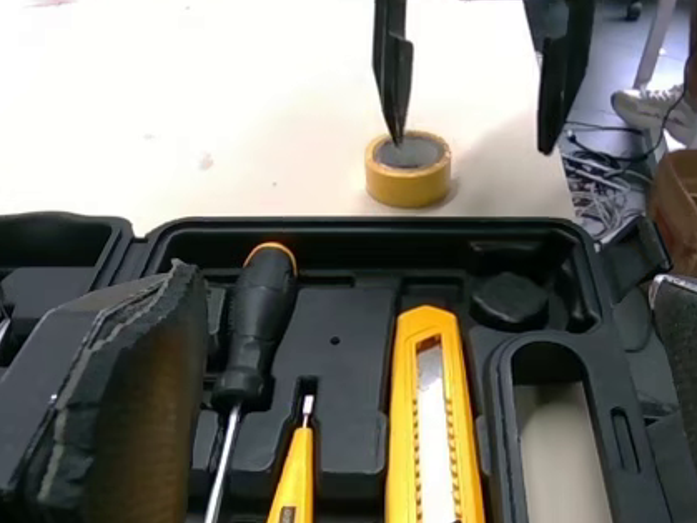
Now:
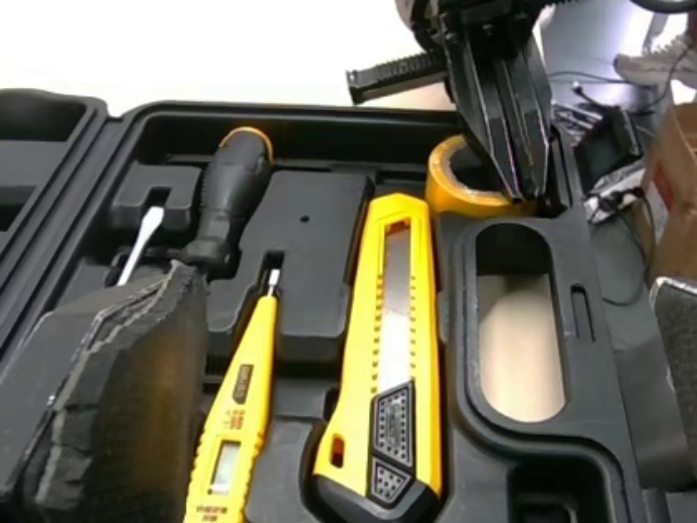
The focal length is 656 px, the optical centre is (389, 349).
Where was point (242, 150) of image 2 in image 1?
[266, 269]
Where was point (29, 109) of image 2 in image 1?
[55, 232]
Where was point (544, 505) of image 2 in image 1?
out of view
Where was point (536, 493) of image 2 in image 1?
out of view
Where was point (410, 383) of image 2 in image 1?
out of view
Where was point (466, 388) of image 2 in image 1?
out of view
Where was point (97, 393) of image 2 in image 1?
on the gripper
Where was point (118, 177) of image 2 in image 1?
hidden
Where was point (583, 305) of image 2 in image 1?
[624, 430]
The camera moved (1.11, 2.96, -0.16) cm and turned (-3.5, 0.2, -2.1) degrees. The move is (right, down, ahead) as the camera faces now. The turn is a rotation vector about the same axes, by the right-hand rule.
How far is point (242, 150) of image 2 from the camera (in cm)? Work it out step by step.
Same point in image 1: (266, 269)
Lens distortion: small
With the camera's turn undone = (266, 269) rotated by (3.5, -0.2, 2.1) degrees = (266, 223)
Shift in y = 223 - 150 = 73 px
Pixels from centre = 223 - 349 = -126 px
Depth = (focal length * move down - pixels from centre * move ahead) / shift = (656 * 2.96 - (-126) * (-0.16)) / 73 = (1941.76 - 20.16) / 73 = 1921.6 / 73 = 26.3 cm
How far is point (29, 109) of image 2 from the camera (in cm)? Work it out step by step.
Same point in image 1: (55, 232)
Lens distortion: small
With the camera's turn undone = (55, 232) rotated by (3.5, -0.2, 2.1) degrees = (53, 177)
Shift in y = 177 - 109 = 68 px
Pixels from centre = 177 - 349 = -172 px
Depth = (focal length * move down - pixels from centre * move ahead) / shift = (656 * 2.96 - (-172) * (-0.16)) / 68 = (1941.76 - 27.52) / 68 = 1914.24 / 68 = 28.2 cm
